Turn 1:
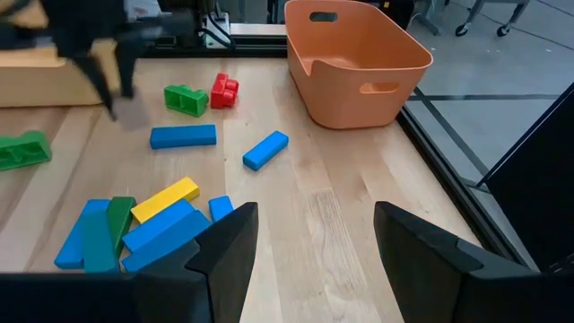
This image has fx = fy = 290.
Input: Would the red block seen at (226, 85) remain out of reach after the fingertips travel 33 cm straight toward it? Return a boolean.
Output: True
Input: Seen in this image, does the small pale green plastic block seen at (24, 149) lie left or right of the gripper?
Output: left
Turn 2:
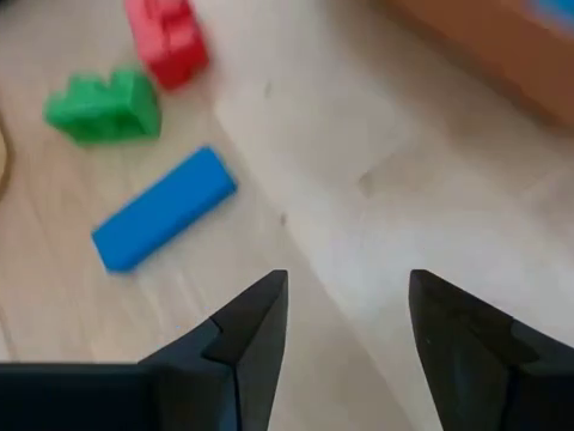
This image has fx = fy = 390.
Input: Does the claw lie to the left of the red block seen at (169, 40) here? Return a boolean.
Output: False
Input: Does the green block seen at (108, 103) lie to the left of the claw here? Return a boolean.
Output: True
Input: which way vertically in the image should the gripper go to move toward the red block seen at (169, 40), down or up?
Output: up
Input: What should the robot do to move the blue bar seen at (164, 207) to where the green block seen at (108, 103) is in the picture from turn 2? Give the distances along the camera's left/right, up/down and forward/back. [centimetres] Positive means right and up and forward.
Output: [-3.6, +6.2, +0.6]
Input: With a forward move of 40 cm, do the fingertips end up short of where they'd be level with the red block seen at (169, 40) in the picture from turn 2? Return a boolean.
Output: False
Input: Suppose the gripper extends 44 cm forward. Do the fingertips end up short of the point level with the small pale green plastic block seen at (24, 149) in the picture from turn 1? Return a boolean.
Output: False
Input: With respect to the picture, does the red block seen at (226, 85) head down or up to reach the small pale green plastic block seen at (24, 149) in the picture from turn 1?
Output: down
